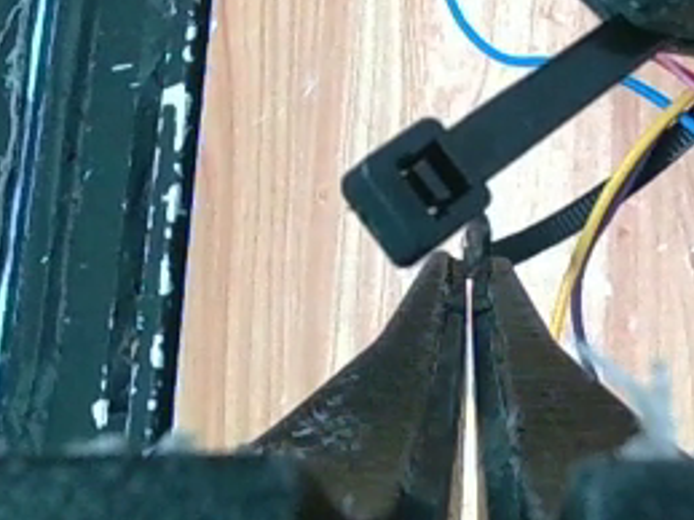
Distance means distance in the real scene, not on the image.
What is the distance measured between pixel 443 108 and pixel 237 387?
0.093 metres

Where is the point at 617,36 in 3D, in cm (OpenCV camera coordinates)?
(2.2, -1.8, 8.3)

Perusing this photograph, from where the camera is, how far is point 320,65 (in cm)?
28.8

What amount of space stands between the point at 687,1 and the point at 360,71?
0.206 meters

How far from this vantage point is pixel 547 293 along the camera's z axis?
244 mm

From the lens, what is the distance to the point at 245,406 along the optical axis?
28.7cm

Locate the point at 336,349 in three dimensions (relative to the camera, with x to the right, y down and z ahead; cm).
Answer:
(-0.2, 2.2, 27.4)

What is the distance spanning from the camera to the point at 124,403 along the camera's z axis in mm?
315

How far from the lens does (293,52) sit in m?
0.293

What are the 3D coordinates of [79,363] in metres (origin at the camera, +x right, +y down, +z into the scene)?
(-0.078, 0.030, 0.326)

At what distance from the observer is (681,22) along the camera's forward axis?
0.260ft

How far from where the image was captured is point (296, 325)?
282 mm

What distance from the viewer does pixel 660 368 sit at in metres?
0.227

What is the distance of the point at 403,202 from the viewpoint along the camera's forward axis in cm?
7.0

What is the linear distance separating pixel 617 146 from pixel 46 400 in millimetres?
190

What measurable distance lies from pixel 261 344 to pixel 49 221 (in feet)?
0.310

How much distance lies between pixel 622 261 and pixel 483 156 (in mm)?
168

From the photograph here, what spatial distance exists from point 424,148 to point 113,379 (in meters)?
0.259
